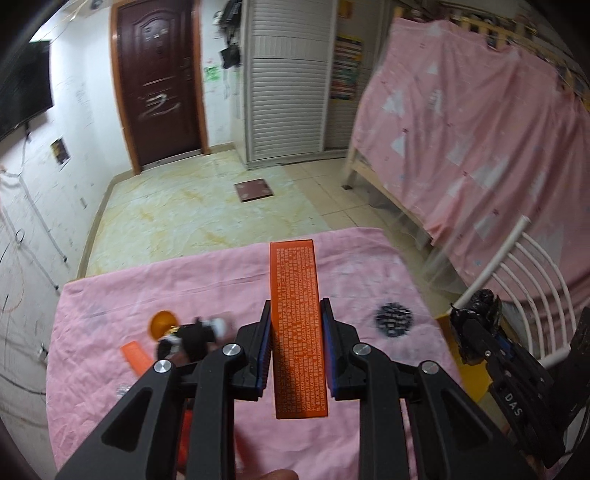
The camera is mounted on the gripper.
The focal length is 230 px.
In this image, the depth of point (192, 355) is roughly 7.4 inches.
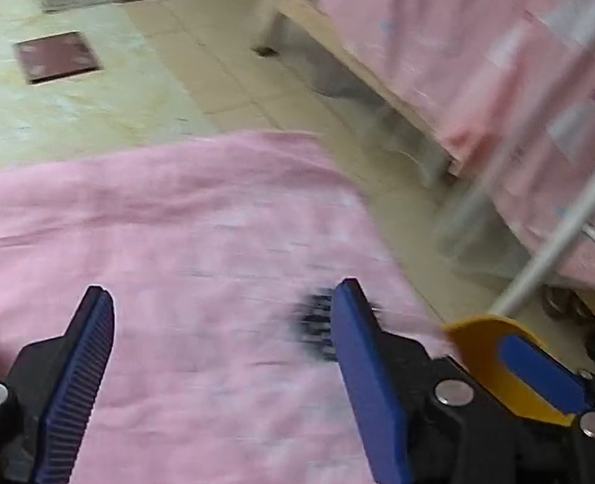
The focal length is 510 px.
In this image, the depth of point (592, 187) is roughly 21.6 inches.
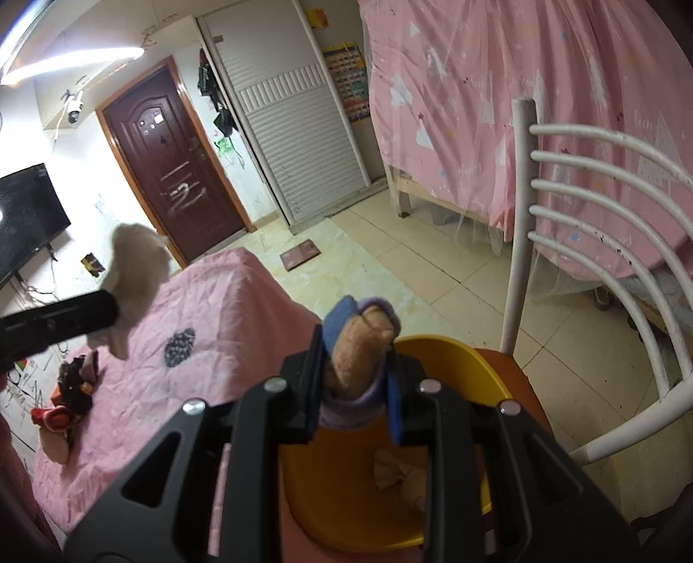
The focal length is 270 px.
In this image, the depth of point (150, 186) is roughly 76.5 inches.
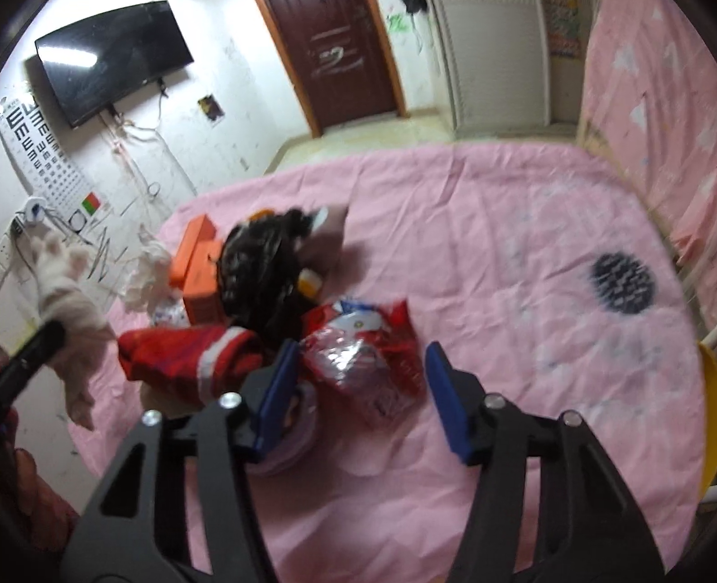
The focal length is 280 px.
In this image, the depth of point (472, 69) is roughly 48.6 inches.
